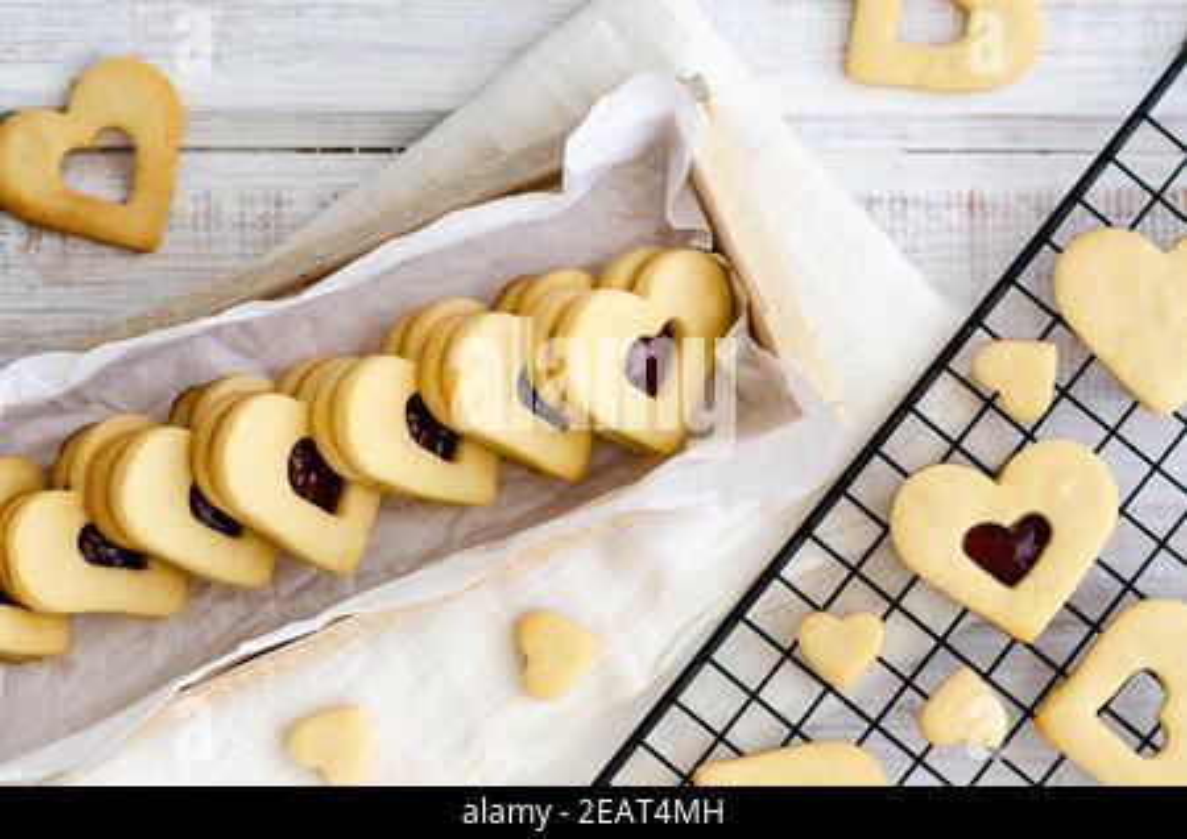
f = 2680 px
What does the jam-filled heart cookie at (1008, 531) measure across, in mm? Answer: 61
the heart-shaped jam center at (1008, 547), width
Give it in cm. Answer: 2.3
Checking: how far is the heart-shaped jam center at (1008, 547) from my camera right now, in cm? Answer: 74.3
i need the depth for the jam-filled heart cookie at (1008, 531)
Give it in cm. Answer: 74.4
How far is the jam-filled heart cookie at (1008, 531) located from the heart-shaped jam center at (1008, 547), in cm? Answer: 0.4
